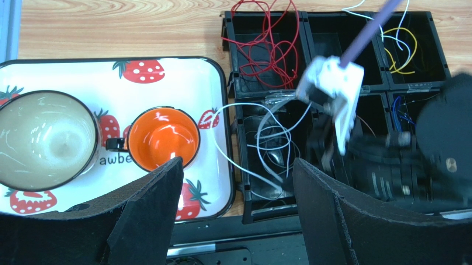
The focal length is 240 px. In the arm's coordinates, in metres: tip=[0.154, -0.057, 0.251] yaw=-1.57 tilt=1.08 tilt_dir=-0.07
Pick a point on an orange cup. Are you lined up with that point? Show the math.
Orange cup: at (163, 138)
Spot straight below the gripper: (217, 176)
Offset right in the image ≈ -0.087 m
Offset up in the image ≈ 0.056 m
Image right, in the arm's axes = (cos(yaw), sin(yaw)) = (cos(-1.57), sin(-1.57)) = (0.001, -1.000)
Image up, in the arm's axes = (-sin(yaw), cos(yaw)) = (1.000, 0.001)
Move = offset right × image right + offset up × image up = -0.087 × (0.001, -1.000) + 0.056 × (1.000, 0.001) = (0.056, 0.087) m
Goal = tip + move = (0.154, -0.057) + (0.056, 0.087) = (0.210, 0.030) m
Distance to move = √(0.056² + 0.087²) = 0.103 m
Lined up (within 0.02 m)? 0.103 ≥ 0.02, so no
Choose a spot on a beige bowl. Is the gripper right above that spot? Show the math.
Beige bowl: at (49, 131)
Spot straight below the gripper: (217, 176)
Offset right in the image ≈ -0.245 m
Offset up in the image ≈ 0.058 m
Image right, in the arm's axes = (cos(yaw), sin(yaw)) = (cos(-1.57), sin(-1.57)) = (0.001, -1.000)
Image up, in the arm's axes = (-sin(yaw), cos(yaw)) = (1.000, 0.001)
Move = offset right × image right + offset up × image up = -0.245 × (0.001, -1.000) + 0.058 × (1.000, 0.001) = (0.058, 0.245) m
Goal = tip + move = (0.154, -0.057) + (0.058, 0.245) = (0.212, 0.188) m
Distance to move = √(0.058² + 0.245²) = 0.252 m
Lined up (within 0.02 m)? 0.252 ≥ 0.02, so no
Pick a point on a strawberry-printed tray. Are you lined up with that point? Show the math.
Strawberry-printed tray: at (122, 87)
Spot straight below the gripper: (217, 176)
Offset right in the image ≈ -0.160 m
Offset up in the image ≈ 0.141 m
Image right, in the arm's axes = (cos(yaw), sin(yaw)) = (cos(-1.57), sin(-1.57)) = (0.001, -1.000)
Image up, in the arm's axes = (-sin(yaw), cos(yaw)) = (1.000, 0.001)
Move = offset right × image right + offset up × image up = -0.160 × (0.001, -1.000) + 0.141 × (1.000, 0.001) = (0.141, 0.160) m
Goal = tip + move = (0.154, -0.057) + (0.141, 0.160) = (0.295, 0.103) m
Distance to move = √(0.141² + 0.160²) = 0.213 m
Lined up (within 0.02 m)? 0.213 ≥ 0.02, so no
